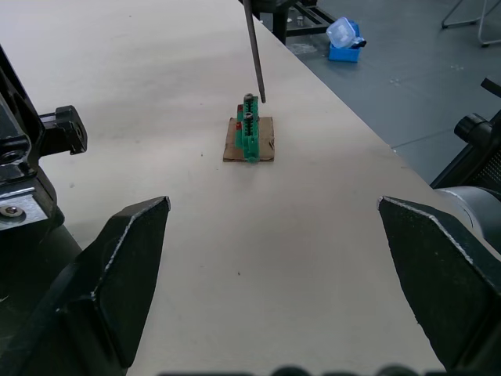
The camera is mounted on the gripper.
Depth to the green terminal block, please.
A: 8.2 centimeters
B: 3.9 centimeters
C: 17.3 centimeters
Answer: C: 17.3 centimeters
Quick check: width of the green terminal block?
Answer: 1.2 centimeters.
